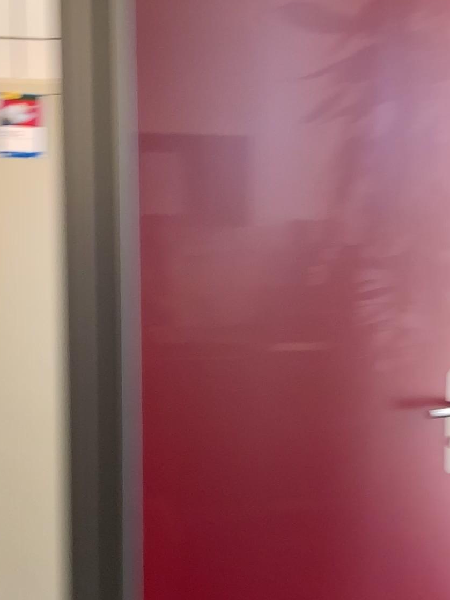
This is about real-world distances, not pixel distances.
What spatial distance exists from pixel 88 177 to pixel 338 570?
956 mm

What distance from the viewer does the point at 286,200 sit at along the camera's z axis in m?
1.58

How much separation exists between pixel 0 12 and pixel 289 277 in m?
2.22

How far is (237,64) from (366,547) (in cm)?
98

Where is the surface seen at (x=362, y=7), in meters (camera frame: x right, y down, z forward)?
(0.26, -0.56, 1.63)

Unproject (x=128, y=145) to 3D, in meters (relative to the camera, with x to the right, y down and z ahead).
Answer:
(-0.14, -0.23, 1.29)

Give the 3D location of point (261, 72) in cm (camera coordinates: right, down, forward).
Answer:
(7, -41, 153)

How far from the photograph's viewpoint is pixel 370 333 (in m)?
1.70

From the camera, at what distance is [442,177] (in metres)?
1.77

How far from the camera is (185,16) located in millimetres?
1449

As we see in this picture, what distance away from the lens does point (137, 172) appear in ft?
4.68

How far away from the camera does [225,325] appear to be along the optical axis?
1537mm

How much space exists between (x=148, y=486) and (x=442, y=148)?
0.91m

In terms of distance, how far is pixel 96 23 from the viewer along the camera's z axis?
124cm

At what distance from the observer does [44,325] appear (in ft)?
9.73

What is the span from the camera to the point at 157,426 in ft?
4.88
